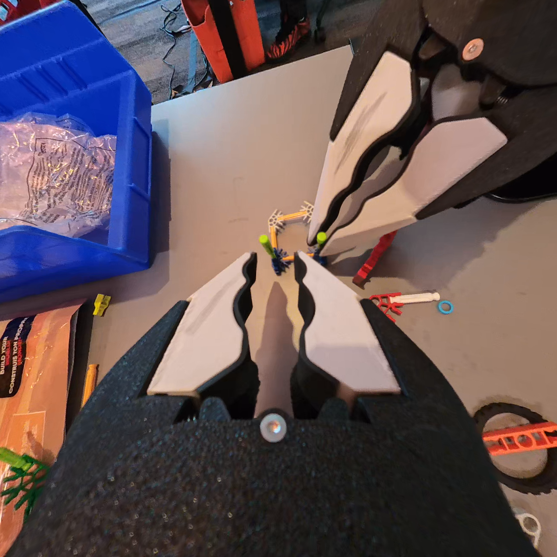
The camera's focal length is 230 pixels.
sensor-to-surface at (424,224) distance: 0.19 meters.
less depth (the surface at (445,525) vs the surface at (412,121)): The surface at (445,525).
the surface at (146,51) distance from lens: 1.59 meters.
